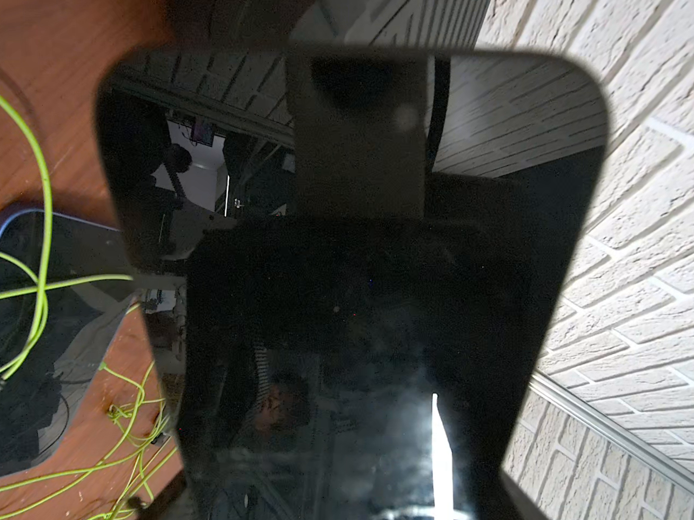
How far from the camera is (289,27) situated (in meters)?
0.13

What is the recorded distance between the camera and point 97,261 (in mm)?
188

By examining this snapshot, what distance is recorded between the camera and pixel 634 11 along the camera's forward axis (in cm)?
32.0

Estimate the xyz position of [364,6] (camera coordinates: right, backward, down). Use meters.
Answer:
(0.007, -0.152, -0.097)

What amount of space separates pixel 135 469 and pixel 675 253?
0.65 meters

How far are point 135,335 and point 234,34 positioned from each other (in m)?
0.21

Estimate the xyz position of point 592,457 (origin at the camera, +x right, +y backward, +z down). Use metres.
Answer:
(0.509, -0.751, 0.384)

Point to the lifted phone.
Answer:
(352, 271)

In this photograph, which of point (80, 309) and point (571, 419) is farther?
point (571, 419)

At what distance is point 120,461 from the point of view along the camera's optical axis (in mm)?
328

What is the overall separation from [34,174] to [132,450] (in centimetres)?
28.8

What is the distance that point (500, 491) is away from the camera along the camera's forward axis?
0.238 ft

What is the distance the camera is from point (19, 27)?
124mm

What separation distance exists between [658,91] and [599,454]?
708 millimetres

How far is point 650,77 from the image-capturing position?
0.34m

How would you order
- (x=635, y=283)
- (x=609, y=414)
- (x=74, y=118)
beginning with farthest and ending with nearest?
(x=609, y=414)
(x=635, y=283)
(x=74, y=118)

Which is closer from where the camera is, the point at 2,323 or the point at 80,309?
the point at 2,323

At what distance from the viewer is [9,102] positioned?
0.430 feet
